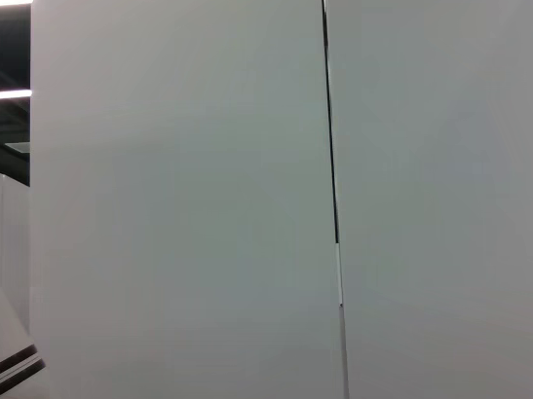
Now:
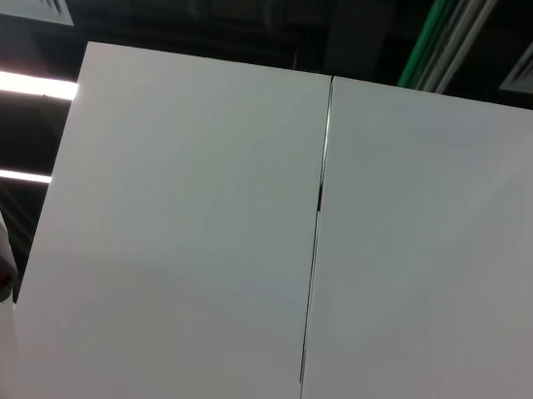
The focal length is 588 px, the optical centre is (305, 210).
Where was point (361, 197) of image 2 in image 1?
[372, 21]
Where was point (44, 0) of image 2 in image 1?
out of view
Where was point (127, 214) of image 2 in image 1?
[117, 95]
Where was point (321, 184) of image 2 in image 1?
[323, 16]
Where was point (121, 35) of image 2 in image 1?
out of view
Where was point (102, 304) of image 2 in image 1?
[116, 194]
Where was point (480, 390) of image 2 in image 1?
out of view
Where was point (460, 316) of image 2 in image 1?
[505, 135]
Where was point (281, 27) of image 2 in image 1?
out of view
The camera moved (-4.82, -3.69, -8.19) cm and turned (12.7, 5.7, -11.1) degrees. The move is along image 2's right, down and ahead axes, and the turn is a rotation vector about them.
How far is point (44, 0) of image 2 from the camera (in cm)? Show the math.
Match in image 1: out of view, so can't triangulate
Depth ≈ 324.9 cm
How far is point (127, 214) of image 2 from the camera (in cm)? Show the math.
Match in image 1: (117, 95)
Lens distortion: small
Corrected for the turn = (117, 95) rotated by (-12.7, -5.7, 11.1) degrees = (70, 184)
Parallax in x = 70 − 127 = -57 px
Pixels from centre = 70 − 305 = -235 px
Depth = (focal length × move right − pixels from centre × move ahead) / parallax = (588 × (-4.82) − (-235) × (-8.19)) / (-57) = (-2834.16 − 1924.65) / (-57) = -4758.81 / (-57) = 83.5 cm
